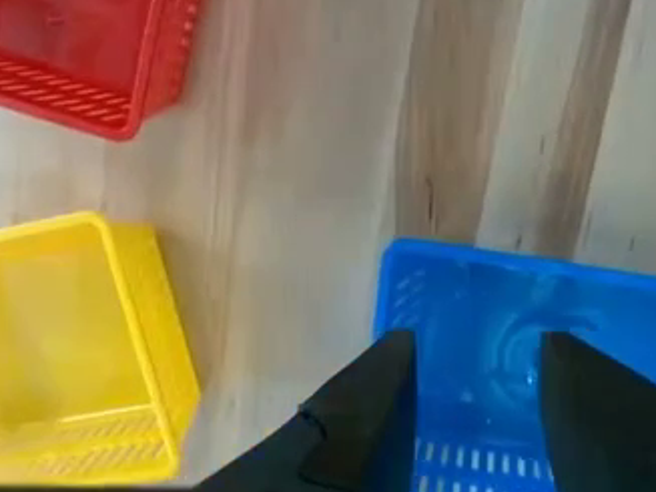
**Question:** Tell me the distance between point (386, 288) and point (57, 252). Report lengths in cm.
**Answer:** Roughly 18.0 cm.

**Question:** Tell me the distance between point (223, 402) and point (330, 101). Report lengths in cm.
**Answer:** Roughly 15.7 cm.

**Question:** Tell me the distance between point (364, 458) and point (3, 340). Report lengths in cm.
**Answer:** Roughly 33.7 cm.

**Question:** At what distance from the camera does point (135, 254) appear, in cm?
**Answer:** Roughly 29.6 cm.

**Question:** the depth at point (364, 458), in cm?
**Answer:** Roughly 6.4 cm.

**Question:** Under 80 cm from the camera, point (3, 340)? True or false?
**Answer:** True.

